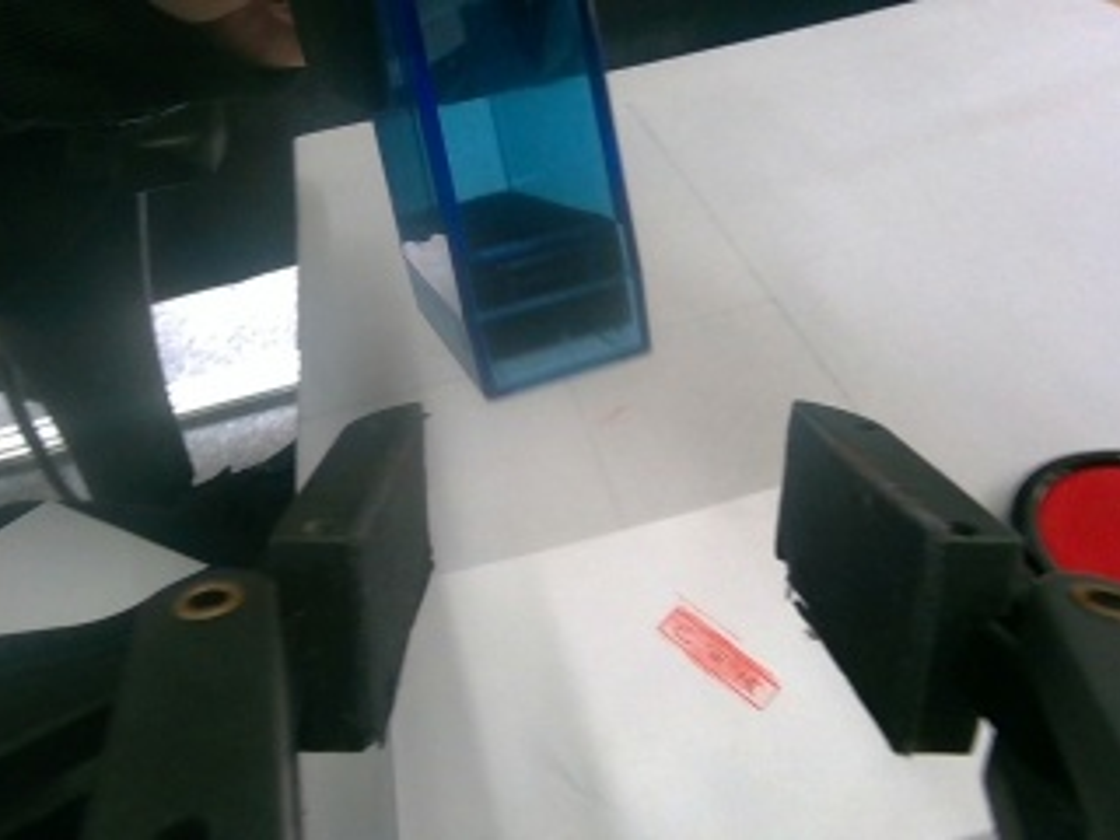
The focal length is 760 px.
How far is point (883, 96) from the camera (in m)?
0.411
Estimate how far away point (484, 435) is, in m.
0.279
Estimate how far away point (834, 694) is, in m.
0.198
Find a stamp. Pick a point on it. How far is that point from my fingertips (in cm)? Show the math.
Where the fingertips would meet: pixel (597, 463), depth ≈ 11.2 cm
Stamp: pixel (715, 656), depth ≈ 21.0 cm
Ahead = object depth − fingertip depth = 21.0 − 11.2 = 9.8 cm
Right of the fingertips ≈ 4.0 cm
Down from the fingertips ≈ 5.9 cm
Straight-line distance = √(ahead² + right² + down²) = √(9.8² + 4.0² + 5.9²) = 12.1 cm
